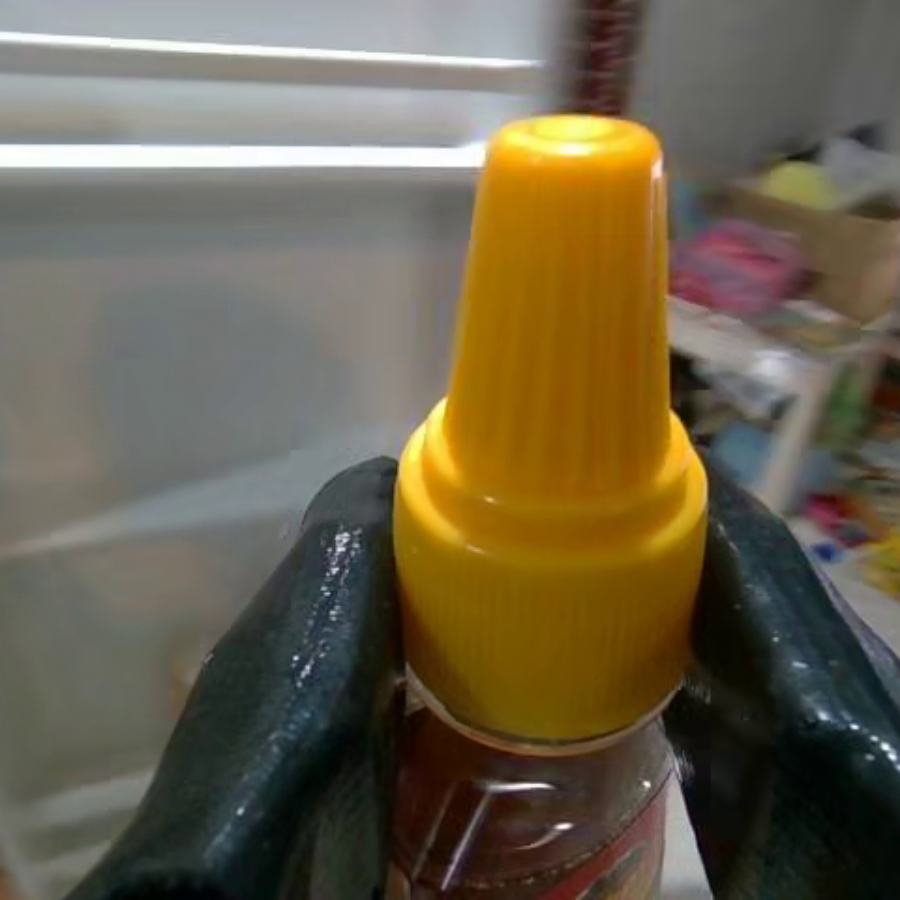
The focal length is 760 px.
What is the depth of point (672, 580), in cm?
6.5
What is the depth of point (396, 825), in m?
0.08
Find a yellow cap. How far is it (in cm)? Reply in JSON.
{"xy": [552, 492], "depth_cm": 6.0}
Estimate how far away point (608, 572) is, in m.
0.06
